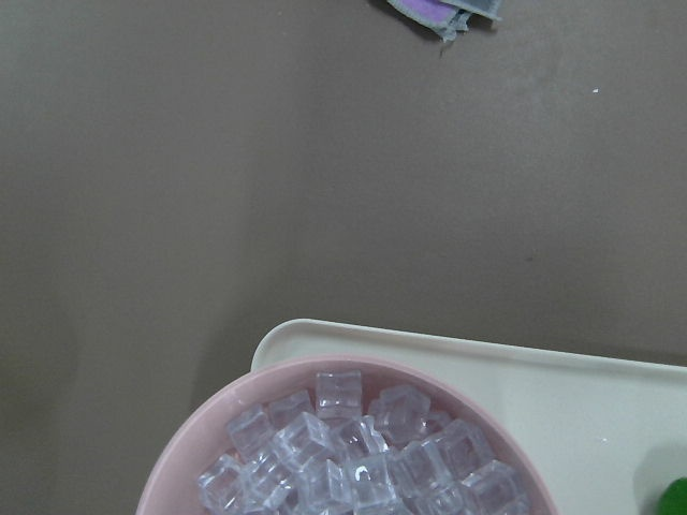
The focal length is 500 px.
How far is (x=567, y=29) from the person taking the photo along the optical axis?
0.343m

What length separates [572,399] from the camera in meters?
0.304

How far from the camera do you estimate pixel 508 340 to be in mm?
317

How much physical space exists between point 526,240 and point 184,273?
239 mm

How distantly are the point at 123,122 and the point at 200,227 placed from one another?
109 millimetres

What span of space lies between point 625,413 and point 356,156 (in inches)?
9.33

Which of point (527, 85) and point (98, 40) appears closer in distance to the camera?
point (527, 85)

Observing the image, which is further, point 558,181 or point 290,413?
point 558,181

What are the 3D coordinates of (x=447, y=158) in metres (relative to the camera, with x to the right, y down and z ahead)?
(0.071, -0.067, 0.342)

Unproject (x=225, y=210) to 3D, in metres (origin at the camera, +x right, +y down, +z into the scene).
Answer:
(-0.087, -0.033, 0.362)

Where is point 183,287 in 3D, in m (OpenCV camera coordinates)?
(-0.117, 0.023, 0.359)

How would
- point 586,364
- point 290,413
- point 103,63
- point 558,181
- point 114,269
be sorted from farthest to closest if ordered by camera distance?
1. point 103,63
2. point 114,269
3. point 558,181
4. point 586,364
5. point 290,413

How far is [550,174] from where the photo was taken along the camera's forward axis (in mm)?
329

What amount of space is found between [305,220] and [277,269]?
40mm

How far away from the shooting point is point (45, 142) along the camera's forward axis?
39.6cm

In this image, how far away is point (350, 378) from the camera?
0.864 ft

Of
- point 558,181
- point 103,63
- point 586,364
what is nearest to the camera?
point 586,364

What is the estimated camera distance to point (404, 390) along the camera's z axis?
0.268m

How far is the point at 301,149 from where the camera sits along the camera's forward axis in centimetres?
36.0

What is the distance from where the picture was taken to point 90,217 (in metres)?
0.379

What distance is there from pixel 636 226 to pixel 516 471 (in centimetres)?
18.1

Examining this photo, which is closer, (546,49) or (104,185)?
(546,49)

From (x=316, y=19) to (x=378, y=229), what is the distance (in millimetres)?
169
